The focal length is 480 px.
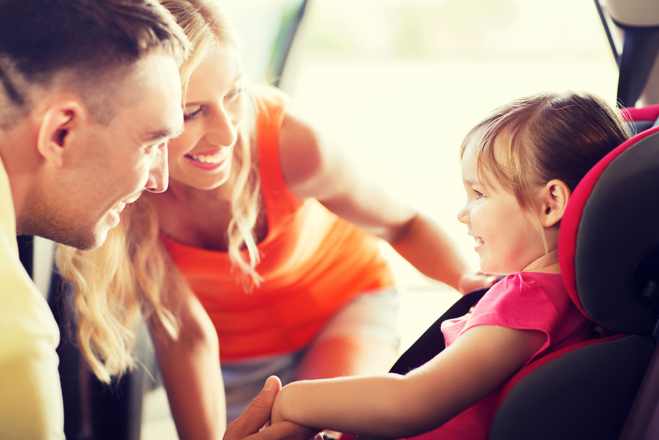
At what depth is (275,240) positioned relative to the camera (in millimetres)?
1035

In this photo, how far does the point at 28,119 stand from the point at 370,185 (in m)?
0.67

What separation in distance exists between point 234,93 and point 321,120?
28 centimetres

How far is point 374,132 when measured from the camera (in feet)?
7.85

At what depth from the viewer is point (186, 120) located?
2.43ft

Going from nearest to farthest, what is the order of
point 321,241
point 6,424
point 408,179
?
1. point 6,424
2. point 321,241
3. point 408,179

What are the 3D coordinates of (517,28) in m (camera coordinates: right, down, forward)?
(1.11, -1.14, 2.83)

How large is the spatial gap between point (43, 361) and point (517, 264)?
579 millimetres

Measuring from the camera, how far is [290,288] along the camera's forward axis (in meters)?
1.11

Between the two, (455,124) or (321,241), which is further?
(455,124)

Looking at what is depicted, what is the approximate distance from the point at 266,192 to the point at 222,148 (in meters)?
0.18

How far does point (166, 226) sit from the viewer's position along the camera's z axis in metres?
0.97

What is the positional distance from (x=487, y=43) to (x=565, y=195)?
8.63 feet

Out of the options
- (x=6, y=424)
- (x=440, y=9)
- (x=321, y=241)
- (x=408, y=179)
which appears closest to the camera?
(x=6, y=424)

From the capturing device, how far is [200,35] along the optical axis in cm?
70

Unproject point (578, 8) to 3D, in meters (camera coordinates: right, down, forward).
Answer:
(1.47, -1.25, 2.80)

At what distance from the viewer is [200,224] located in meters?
1.00

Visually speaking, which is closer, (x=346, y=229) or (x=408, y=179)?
(x=346, y=229)

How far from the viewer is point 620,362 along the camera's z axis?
20.6 inches

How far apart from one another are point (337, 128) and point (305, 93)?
1380 mm

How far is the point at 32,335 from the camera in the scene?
504mm

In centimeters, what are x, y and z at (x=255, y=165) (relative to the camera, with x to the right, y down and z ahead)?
(-15, -11, 95)
